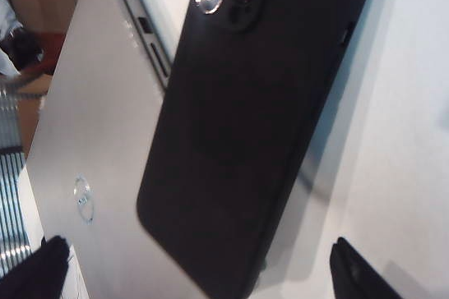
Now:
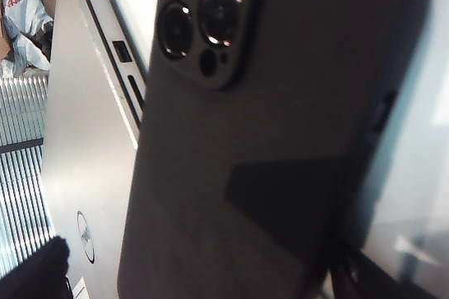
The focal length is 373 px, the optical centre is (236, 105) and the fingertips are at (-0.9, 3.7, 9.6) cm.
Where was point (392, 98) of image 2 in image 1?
[351, 28]
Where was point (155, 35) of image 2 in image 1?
[191, 1]
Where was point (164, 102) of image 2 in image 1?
[196, 47]
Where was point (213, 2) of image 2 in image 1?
out of view
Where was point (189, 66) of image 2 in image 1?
[220, 18]
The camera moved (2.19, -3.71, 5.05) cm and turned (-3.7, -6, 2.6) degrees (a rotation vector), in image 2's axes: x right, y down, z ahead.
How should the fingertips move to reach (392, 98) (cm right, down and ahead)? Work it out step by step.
Same point in image 1: (351, 28)
Lens distortion: small
Corrected for the turn = (351, 28) rotated by (3.7, 6, -2.6) degrees = (393, -7)
Disparity in y = -7 − 98 = -105 px
Pixels from centre = -7 − 105 = -112 px
Depth = (focal length × move down − pixels from centre × move ahead) ÷ disparity = (373 × (-3.71) − (-112) × 5.05) ÷ (-105) = (-1383.83 − (-565.6)) ÷ (-105) = -818.23 ÷ (-105) = 7.8 cm
Right of the camera = (x − centre x) × depth ÷ focal length = (392 − 236) × 7.8 ÷ 373 = 3.3 cm
Down from the camera = (y − centre y) × depth ÷ focal length = (98 − 105) × 7.8 ÷ 373 = -0.1 cm
From the fingertips = (right, down, depth) − fingertips = (3.3, -0.1, 7.8) − (-0.9, 3.7, 9.6) = (4.2, -3.8, -1.8) cm
Is that point where the fingertips would close? no
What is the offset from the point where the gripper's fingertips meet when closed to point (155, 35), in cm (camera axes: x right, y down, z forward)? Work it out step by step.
Same point in image 1: (191, 1)
Lens distortion: small
Corrected for the turn = (191, 1) rotated by (3.7, 6, -2.6) degrees = (224, -23)
Disparity in x = 224 − 155 = 69 px
Pixels from centre = 224 − 236 = -12 px
Depth = (focal length × move right − pixels from centre × move ahead) ÷ disparity = (373 × 2.19 − (-12) × 5.05) ÷ 69 = (816.87 − (-60.6)) ÷ 69 = 877.47 ÷ 69 = 12.7 cm
Right of the camera = (x − centre x) × depth ÷ focal length = (155 − 236) × 12.7 ÷ 373 = -2.8 cm
Down from the camera = (y − centre y) × depth ÷ focal length = (35 − 105) × 12.7 ÷ 373 = -2.4 cm
From the fingertips = (right, down, depth) − fingertips = (-2.8, -2.4, 12.7) − (-0.9, 3.7, 9.6) = (-1.9, -6.1, 3.1) cm
Is that point where the fingertips would close? no
